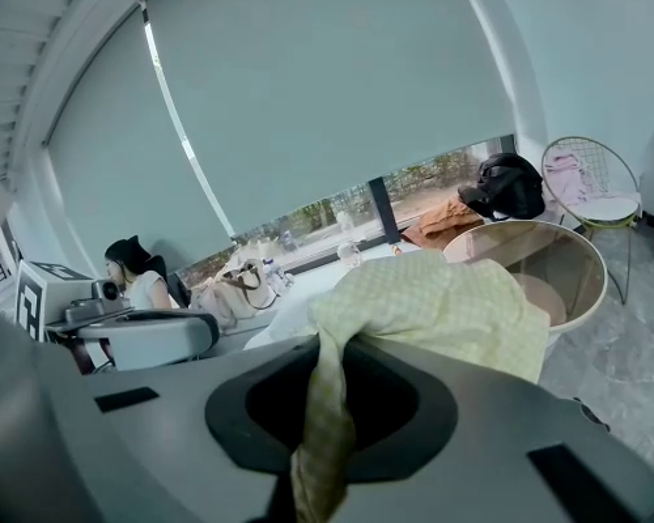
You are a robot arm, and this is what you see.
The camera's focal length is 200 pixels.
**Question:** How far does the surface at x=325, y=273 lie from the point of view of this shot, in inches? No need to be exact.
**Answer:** 45 in

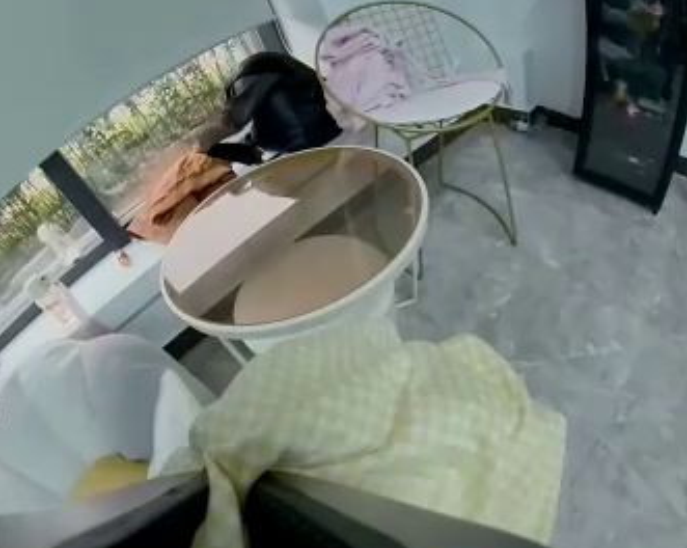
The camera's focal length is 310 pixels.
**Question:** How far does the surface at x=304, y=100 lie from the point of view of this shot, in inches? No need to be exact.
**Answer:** 36 in

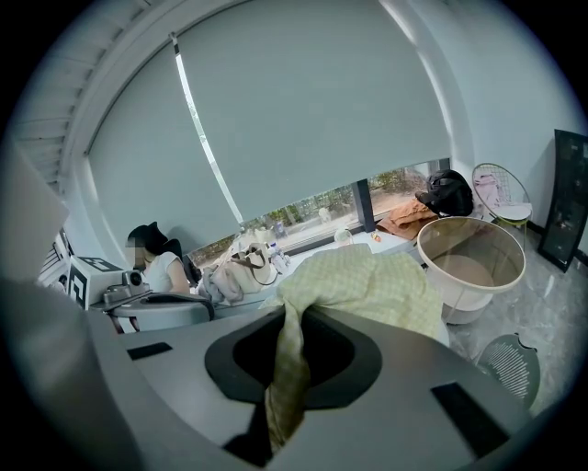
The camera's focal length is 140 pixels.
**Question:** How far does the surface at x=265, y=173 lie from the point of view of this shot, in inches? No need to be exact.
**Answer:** 30 in

